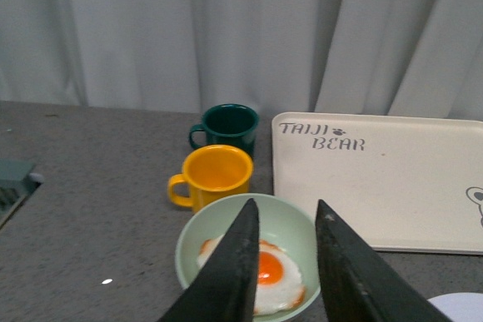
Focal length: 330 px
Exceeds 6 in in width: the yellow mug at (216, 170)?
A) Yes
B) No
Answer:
B
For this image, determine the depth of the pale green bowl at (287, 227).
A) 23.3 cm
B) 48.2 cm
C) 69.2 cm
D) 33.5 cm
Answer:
D
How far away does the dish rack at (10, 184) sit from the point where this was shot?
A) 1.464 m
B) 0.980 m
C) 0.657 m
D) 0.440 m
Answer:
D
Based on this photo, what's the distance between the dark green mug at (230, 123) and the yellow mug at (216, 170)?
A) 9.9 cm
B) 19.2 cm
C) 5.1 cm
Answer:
A
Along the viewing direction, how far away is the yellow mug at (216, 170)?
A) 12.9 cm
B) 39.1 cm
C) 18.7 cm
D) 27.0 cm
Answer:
B
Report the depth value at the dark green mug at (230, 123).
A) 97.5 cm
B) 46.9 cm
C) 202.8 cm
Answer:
B
